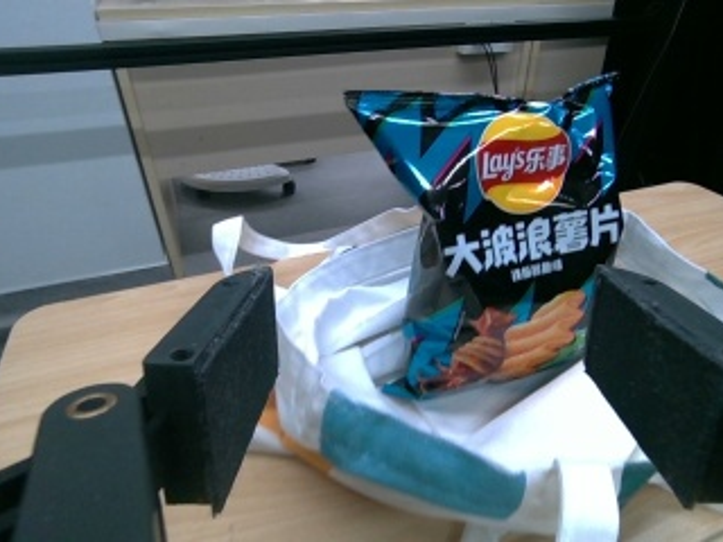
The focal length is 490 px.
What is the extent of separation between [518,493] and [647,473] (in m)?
0.066

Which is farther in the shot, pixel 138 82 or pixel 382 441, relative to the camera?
pixel 138 82

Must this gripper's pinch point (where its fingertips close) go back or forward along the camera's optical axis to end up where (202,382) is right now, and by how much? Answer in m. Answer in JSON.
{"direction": "back", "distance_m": 0.044}

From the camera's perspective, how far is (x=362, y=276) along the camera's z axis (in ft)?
1.247

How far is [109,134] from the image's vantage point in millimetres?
1201

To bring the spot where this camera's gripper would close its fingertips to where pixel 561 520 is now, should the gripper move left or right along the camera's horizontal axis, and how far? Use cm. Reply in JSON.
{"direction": "right", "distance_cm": 6.2}

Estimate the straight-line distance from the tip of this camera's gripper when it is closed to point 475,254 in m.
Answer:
0.160

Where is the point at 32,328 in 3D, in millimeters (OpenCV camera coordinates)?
(-273, 48, 418)

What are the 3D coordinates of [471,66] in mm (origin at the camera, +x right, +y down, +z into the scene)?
(330, -613, 1455)

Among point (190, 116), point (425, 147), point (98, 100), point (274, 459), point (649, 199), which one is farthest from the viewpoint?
point (190, 116)

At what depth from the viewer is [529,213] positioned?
0.273m

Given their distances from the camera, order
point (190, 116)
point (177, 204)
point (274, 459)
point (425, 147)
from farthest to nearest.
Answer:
1. point (177, 204)
2. point (190, 116)
3. point (274, 459)
4. point (425, 147)

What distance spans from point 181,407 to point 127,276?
1457 millimetres

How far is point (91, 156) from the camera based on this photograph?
121.1cm

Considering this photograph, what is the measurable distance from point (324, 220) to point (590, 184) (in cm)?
150.6

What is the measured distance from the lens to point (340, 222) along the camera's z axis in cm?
174.6

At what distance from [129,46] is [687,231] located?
3.032 feet

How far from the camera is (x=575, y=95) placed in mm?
282

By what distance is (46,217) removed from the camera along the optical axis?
1249mm

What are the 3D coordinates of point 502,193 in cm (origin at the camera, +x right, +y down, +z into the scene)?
(7.8, -4.3, 26.7)

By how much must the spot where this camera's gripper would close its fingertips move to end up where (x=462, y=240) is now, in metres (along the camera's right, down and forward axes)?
(0.040, -0.024, 0.150)

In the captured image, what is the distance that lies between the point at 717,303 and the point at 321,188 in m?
1.754

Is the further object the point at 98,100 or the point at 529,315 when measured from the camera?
the point at 98,100

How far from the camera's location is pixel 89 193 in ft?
4.114

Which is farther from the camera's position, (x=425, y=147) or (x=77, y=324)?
(x=77, y=324)

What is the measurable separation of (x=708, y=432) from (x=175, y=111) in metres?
1.363

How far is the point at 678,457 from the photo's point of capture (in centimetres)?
7.4
